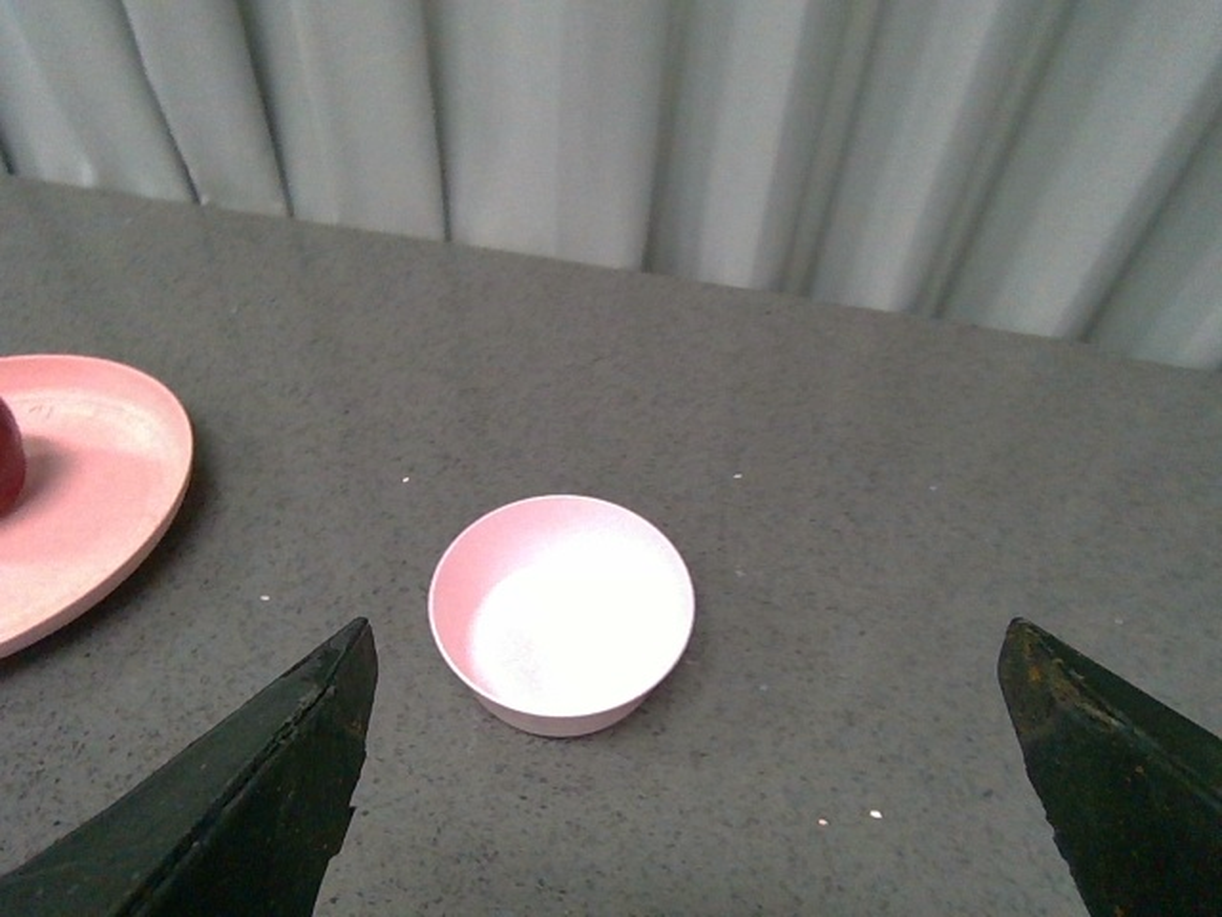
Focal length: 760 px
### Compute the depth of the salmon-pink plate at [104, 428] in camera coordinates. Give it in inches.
around 18 inches

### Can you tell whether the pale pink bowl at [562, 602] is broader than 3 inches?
yep

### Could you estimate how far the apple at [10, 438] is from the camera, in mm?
around 401 millimeters

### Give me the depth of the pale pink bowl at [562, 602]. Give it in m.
around 0.40 meters

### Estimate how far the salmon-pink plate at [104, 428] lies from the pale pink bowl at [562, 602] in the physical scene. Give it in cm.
around 31 centimeters

